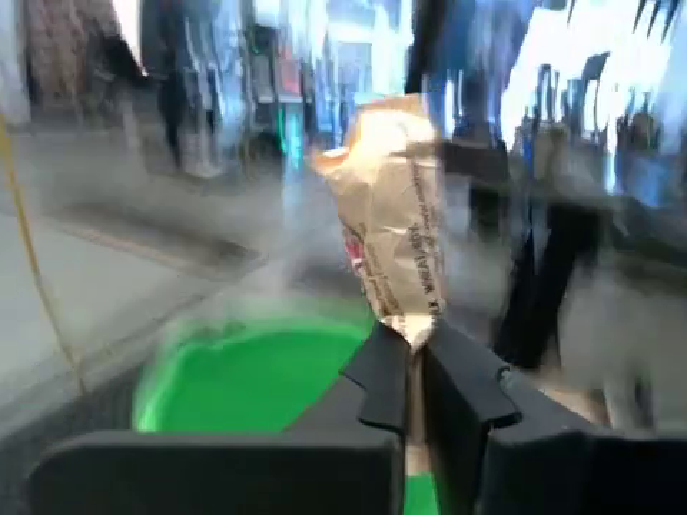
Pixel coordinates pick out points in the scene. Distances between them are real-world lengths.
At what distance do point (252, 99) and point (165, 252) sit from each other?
1.733 meters

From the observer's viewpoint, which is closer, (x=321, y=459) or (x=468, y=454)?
(x=321, y=459)

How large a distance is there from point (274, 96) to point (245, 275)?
1.913 metres

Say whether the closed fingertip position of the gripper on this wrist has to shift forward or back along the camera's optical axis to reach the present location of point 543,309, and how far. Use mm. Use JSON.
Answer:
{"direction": "forward", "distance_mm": 775}

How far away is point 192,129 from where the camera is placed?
12.750 ft

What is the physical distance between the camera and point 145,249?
8.764 feet

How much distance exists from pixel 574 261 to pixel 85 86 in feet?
13.397

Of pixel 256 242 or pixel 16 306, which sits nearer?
pixel 16 306

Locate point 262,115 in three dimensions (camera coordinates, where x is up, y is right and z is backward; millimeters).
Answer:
(1180, -666, -3889)

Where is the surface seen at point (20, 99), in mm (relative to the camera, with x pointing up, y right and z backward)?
(1210, -2466, -3643)

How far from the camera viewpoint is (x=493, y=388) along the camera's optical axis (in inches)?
2.68

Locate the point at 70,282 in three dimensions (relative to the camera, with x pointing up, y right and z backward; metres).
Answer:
(-0.122, -1.311, -2.280)

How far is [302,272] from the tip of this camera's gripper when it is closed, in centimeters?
258.6

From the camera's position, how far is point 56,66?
3690 mm

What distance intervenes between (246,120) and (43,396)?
110.35 inches

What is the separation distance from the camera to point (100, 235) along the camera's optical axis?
2.773 meters

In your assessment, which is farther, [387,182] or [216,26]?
[216,26]

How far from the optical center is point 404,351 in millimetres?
84

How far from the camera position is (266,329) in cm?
29.2

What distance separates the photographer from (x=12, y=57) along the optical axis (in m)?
3.567

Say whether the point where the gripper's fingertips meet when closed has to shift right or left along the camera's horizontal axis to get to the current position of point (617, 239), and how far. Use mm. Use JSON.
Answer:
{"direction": "right", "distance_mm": 495}

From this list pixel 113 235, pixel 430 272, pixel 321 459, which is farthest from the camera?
pixel 113 235

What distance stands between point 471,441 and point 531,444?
1.7 centimetres

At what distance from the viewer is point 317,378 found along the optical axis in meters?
0.305

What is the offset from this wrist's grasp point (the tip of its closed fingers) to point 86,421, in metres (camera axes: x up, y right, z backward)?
(-0.236, -0.415, -0.625)

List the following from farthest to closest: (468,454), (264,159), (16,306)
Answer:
(264,159) > (16,306) > (468,454)

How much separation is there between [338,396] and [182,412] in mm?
207
